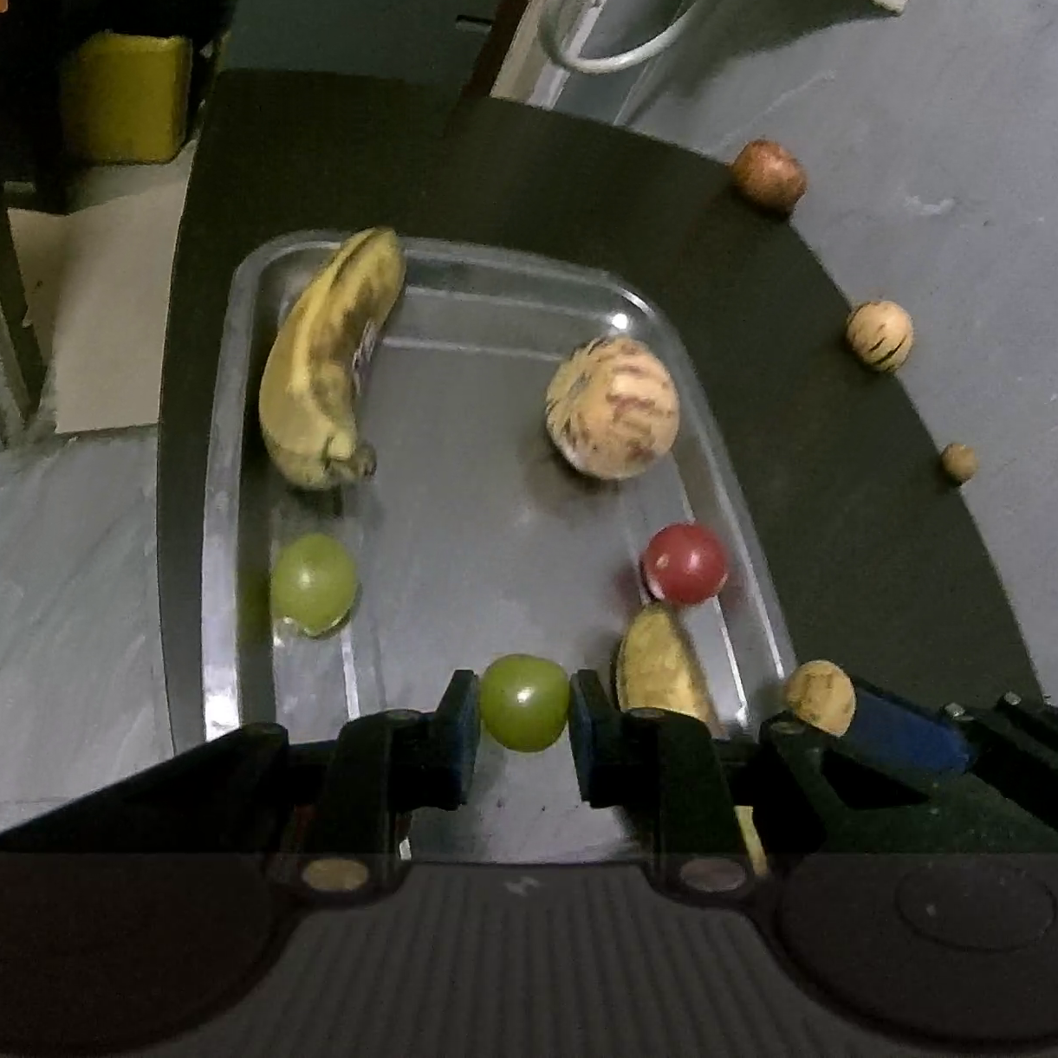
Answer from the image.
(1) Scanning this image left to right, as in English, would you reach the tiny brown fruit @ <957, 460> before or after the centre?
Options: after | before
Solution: after
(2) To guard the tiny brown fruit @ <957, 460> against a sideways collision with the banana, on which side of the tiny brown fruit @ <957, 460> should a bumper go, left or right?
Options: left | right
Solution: left
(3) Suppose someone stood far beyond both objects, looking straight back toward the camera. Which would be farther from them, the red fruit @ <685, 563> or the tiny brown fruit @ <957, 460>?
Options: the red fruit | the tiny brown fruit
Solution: the red fruit
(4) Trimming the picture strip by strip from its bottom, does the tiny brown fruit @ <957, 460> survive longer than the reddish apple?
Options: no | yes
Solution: no
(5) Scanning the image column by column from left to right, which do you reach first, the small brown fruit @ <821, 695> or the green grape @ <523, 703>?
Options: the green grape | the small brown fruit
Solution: the green grape
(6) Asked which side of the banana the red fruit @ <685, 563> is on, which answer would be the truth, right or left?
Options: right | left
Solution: right
